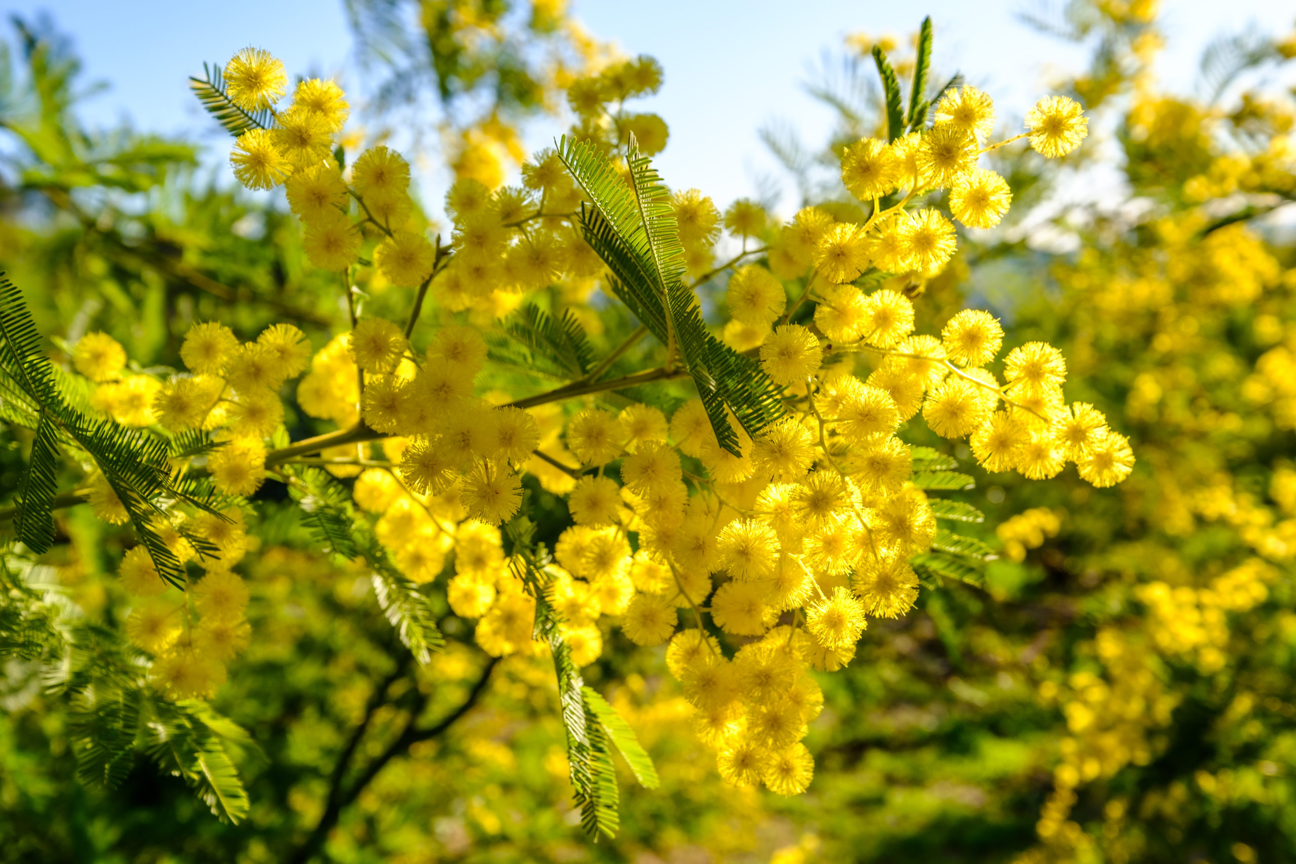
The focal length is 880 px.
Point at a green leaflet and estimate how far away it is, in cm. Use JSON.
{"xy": [569, 696], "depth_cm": 13.0}
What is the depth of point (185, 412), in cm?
13.3
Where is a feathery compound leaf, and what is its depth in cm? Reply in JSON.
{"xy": [664, 289], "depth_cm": 11.3}
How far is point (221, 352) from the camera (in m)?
0.132
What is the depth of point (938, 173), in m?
0.122
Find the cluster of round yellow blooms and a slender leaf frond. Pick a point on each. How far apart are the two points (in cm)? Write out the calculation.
Cluster of round yellow blooms: pixel (637, 461), depth ≈ 12.1 cm
Slender leaf frond: pixel (920, 77), depth ≈ 13.6 cm
Offset in the image plane ≈ 7.3 cm
Depth offset = 13.6 - 12.1 = 1.5 cm
Distance = √(offset in the image plane² + depth offset²) = √(7.3² + 1.5²) = 7.5 cm
